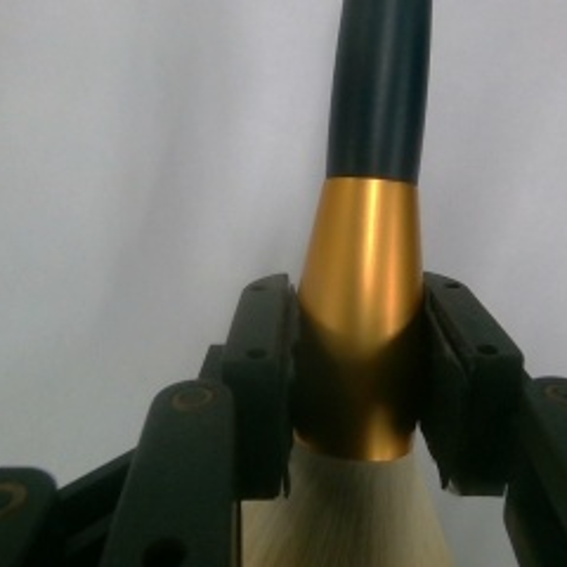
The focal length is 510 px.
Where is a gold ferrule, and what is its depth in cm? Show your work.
Pixel: (362, 279)
Edge pixels: (353, 456), (366, 180)
Span in the image = sqrt((366 - 353)**2 + (456 - 180)**2) = 276 px
Actual span ~ 4.2 cm
Distance from the camera = focal length * actual span / span in the image = 510 * 4.2 / 276 = 7.8 cm
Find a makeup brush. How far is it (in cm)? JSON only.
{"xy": [362, 239], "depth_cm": 7.8}
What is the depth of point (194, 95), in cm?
14.2
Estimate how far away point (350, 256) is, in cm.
7.8
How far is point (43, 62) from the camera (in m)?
0.14
